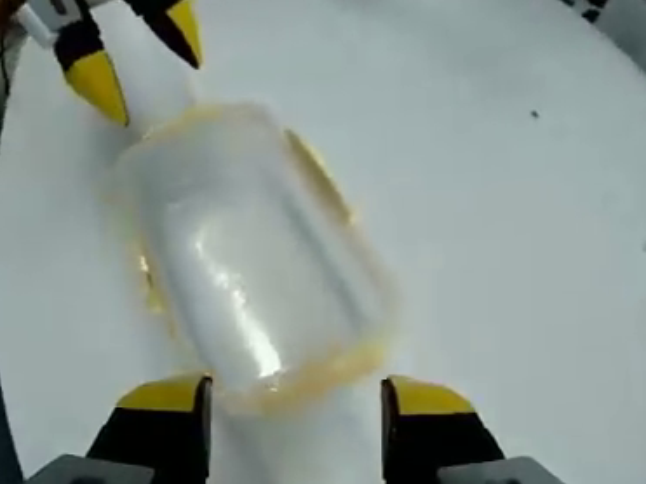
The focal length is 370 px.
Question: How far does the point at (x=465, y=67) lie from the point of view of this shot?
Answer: Around 399 mm

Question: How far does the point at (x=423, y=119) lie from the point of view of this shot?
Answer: Around 339 mm

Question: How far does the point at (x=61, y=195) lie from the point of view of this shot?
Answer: Around 259 mm

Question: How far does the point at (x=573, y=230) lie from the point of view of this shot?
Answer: Around 296 mm

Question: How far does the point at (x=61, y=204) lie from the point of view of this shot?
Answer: Around 256 mm

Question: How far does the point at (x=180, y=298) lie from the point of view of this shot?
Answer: Around 233 mm

